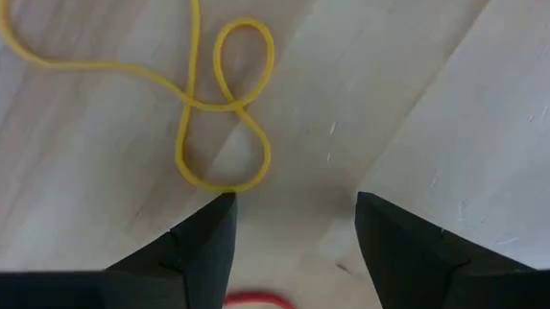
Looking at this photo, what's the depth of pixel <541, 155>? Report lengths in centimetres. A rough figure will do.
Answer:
11
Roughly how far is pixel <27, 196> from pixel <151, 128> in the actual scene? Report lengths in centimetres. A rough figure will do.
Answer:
5
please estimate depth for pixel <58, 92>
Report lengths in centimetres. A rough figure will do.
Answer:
10
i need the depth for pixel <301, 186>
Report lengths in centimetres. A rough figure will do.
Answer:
11
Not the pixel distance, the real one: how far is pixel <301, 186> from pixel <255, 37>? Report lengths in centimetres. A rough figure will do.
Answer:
5
